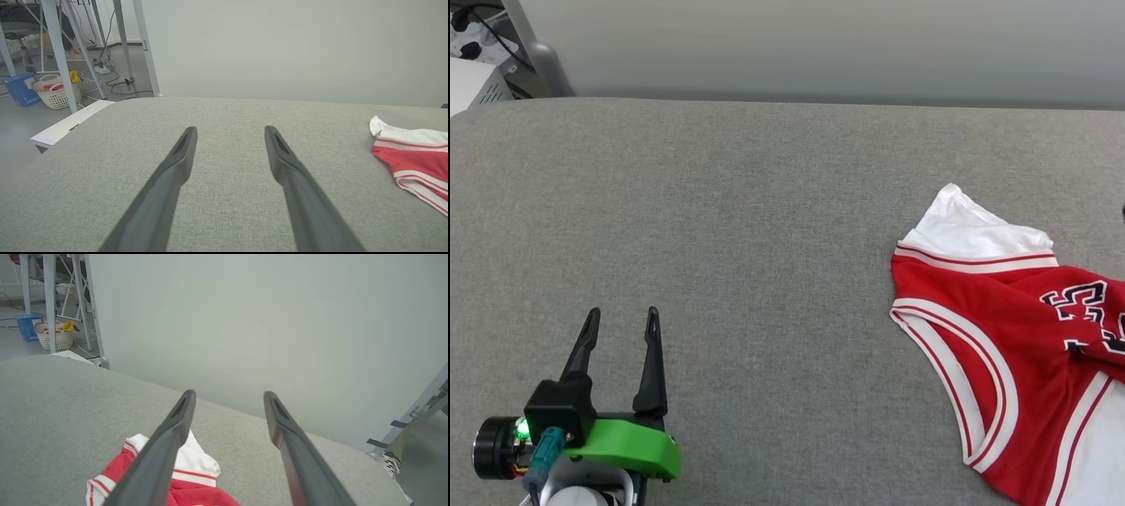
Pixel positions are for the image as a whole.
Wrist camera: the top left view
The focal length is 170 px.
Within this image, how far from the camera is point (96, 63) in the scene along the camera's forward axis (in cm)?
193.3

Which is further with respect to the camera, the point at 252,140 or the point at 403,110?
the point at 403,110

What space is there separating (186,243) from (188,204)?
1.57 inches

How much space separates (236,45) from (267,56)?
0.375ft

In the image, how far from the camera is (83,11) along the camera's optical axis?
2143mm

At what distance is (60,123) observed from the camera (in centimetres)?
67.6

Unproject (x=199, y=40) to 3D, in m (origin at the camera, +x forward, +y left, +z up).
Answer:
(0.593, 0.087, 0.278)

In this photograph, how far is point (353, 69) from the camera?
581 millimetres

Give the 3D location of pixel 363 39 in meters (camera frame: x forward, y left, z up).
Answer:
(0.526, -0.443, 0.257)

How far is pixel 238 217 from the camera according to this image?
7.41 inches

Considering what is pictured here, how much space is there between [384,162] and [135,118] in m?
0.453

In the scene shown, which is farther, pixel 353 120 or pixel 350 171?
pixel 353 120

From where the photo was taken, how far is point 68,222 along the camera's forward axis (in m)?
0.184

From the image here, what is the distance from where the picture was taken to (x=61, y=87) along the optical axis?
1.107m

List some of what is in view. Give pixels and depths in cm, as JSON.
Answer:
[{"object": "garment", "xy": [413, 161], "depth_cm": 23.1}, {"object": "laundry basket", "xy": [56, 92], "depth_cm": 106.6}]

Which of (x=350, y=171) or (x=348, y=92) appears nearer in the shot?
(x=350, y=171)

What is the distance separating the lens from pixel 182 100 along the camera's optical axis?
0.444 m

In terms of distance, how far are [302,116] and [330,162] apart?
0.436 feet
